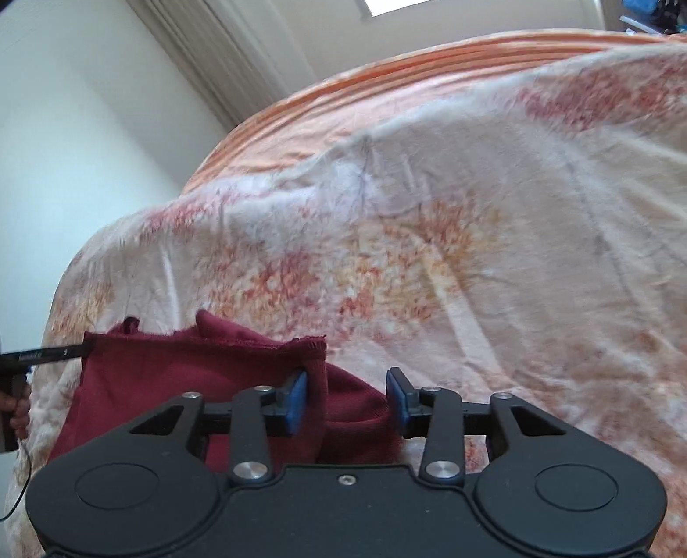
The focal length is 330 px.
Input: If you stretched a string from pixel 114,147 straight to pixel 532,309, how long would it be? Tell me briefly.
Output: The distance is about 209.5 cm.
Input: Pixel 114,147 or pixel 532,309, which one's closer? Tell me briefly.
Output: Pretty sure it's pixel 532,309.
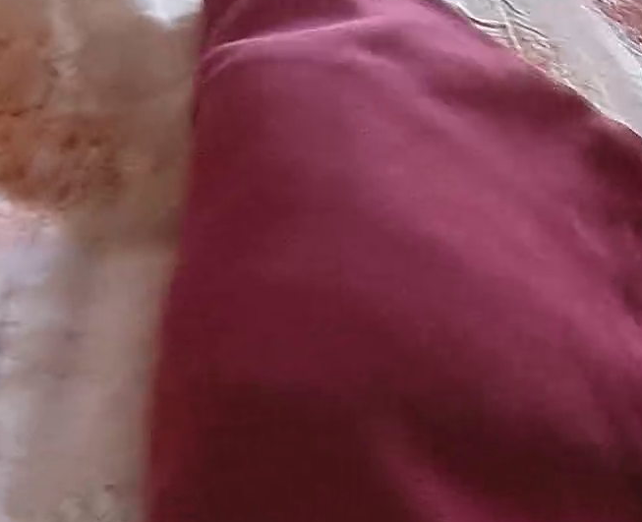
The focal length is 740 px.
Input: If you stretched a string from pixel 35,71 straight to pixel 293,330, how long would it be? Tell me briefly.
Output: The distance is about 14.1 cm.
Input: Pixel 293,330 or pixel 123,194, which one's closer? Tell me briefly.
Output: Pretty sure it's pixel 293,330.
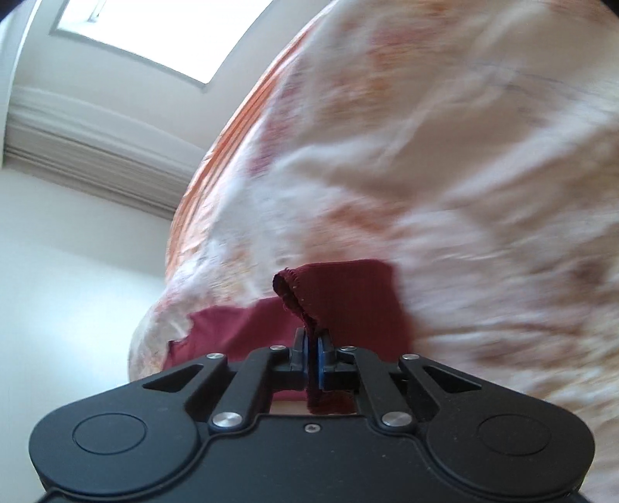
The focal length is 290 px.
Input: If you stretched a string from pixel 215,312 straight to pixel 112,64, how long would it be? Tell me briefly.
Output: The distance is about 243.6 cm.
Input: Pixel 215,312 or pixel 112,64, which one's closer? Tell me briefly.
Output: Pretty sure it's pixel 215,312.
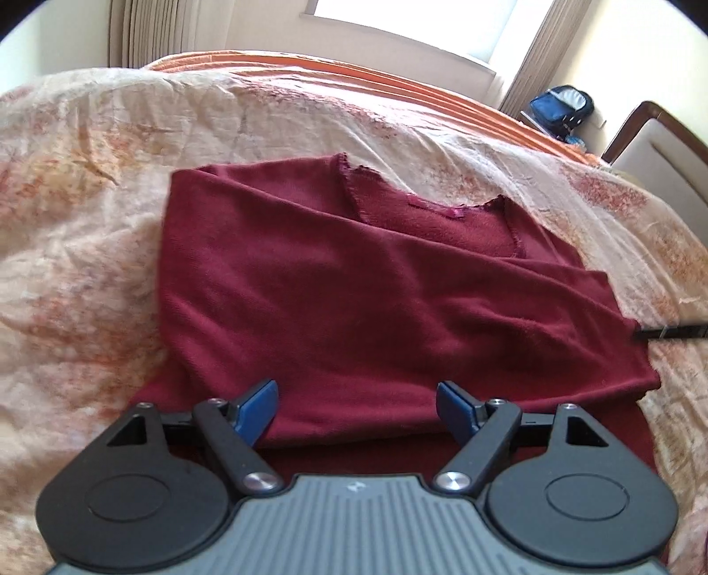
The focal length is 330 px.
Input: If you stretched a string from pixel 377,139 straight to pixel 548,427, how long would it be? Tell me briefly.
Output: The distance is about 30.0 cm.
Input: Pixel 118,372 or pixel 467,205, which one's closer? Tell me briefly.
Output: Pretty sure it's pixel 118,372.
